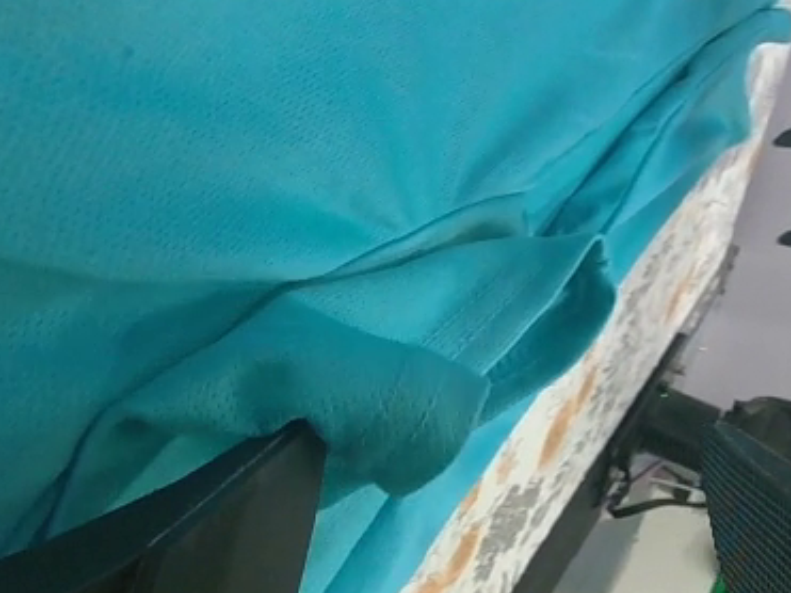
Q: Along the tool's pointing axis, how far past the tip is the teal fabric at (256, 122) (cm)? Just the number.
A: 3.4
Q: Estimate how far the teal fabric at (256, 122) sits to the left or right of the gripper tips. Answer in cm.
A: left: 4.1
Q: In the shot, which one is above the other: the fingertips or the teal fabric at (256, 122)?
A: the teal fabric at (256, 122)
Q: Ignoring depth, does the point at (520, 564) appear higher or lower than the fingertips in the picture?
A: lower
